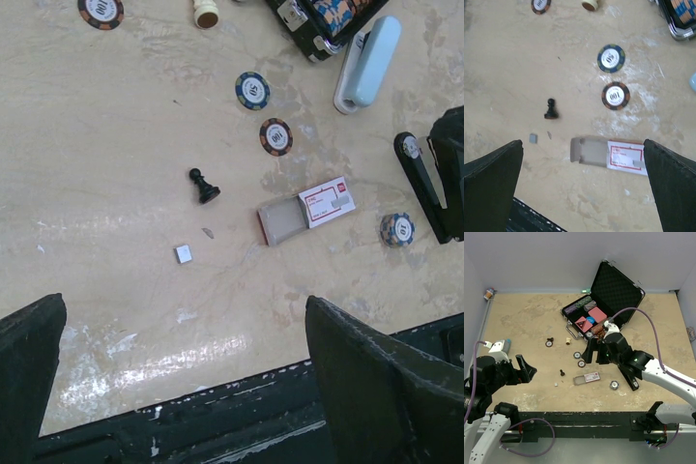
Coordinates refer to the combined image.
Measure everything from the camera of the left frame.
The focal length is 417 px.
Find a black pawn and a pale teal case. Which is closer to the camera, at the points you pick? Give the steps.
Black pawn: pixel (205, 186), depth ≈ 37.8 cm
Pale teal case: pixel (368, 63), depth ≈ 44.0 cm
Depths: 37.8 < 44.0
Answer: black pawn
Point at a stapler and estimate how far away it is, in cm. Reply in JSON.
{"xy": [434, 189], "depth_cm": 51.2}
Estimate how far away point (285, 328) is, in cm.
41.9
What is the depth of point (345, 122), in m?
0.477
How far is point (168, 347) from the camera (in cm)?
36.4
